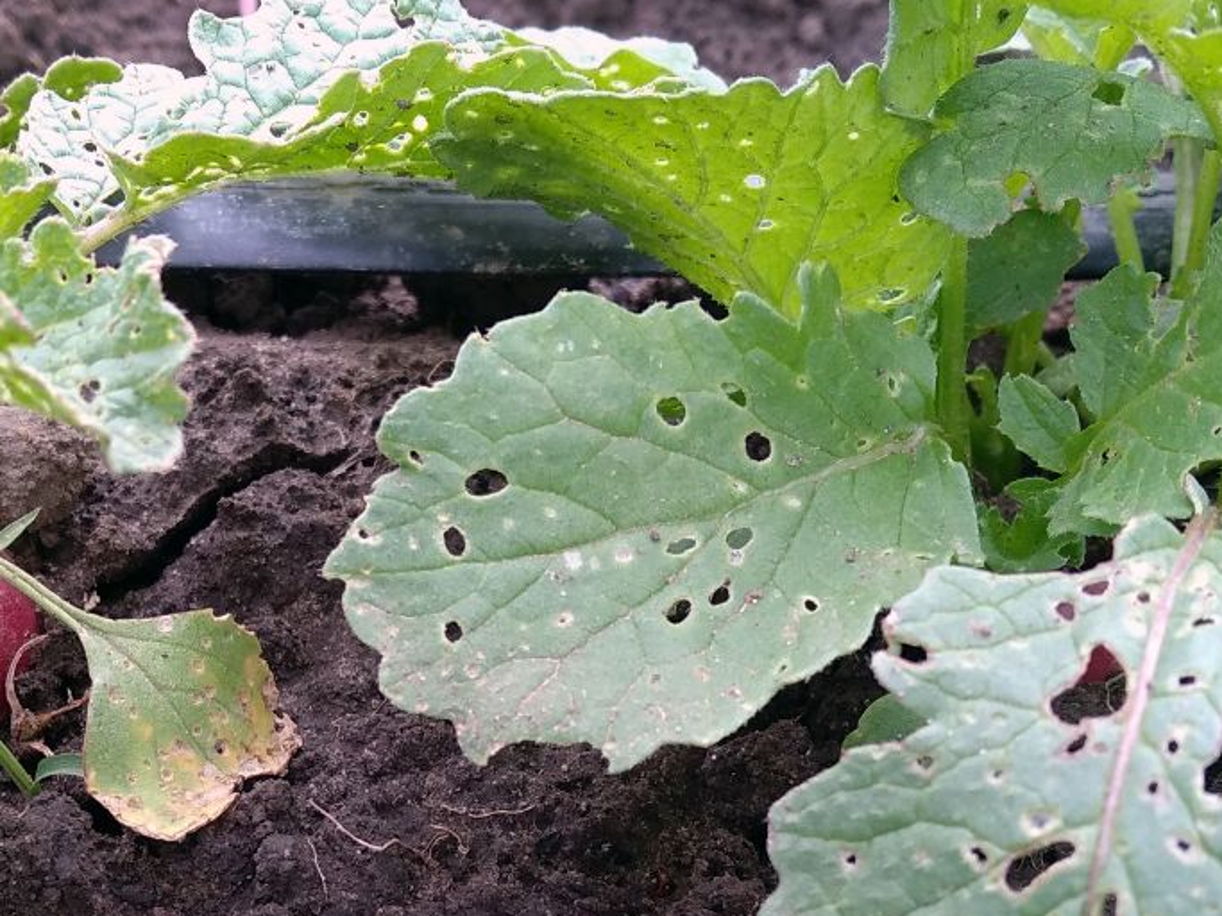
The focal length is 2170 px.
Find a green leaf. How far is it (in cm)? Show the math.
Position in the image: (646, 521)
Endpoints: (351, 618), (924, 424)
Apparent span = √((924 − 351)² + (618 − 424)²) = 605 px
Actual span ≈ 5.6 cm
Depth = focal length × actual span / apparent span = 2170 × 5.6 / 605 = 20.1 cm
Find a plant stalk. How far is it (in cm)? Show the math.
Position in the image: (954, 353)
Endpoints: (954, 242), (959, 462)
Apparent span = √((959 − 954)² + (462 − 242)²) = 220 px
Actual span ≈ 2.3 cm
Depth = focal length × actual span / apparent span = 2170 × 2.3 / 220 = 22.7 cm
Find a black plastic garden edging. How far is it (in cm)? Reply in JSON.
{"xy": [278, 226], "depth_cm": 27.8}
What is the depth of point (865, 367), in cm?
20.7
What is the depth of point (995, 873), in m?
0.176
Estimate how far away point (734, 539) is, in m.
0.205
